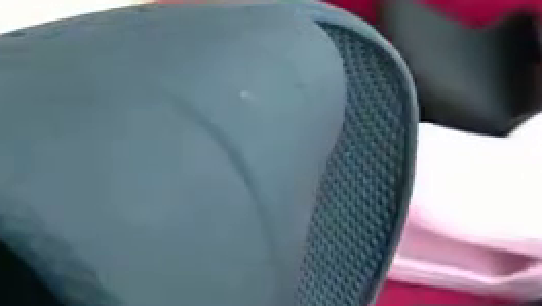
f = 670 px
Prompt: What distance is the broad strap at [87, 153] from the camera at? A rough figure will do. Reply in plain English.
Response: Depth: 7 centimetres.

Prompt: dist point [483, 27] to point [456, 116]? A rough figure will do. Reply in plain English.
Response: ~10 centimetres

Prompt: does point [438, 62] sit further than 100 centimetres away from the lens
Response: no

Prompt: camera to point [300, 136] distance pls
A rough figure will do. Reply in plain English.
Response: That's 12 centimetres.

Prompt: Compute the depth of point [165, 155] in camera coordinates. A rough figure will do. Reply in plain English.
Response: 8 centimetres from the camera.

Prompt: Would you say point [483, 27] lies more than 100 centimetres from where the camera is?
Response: no

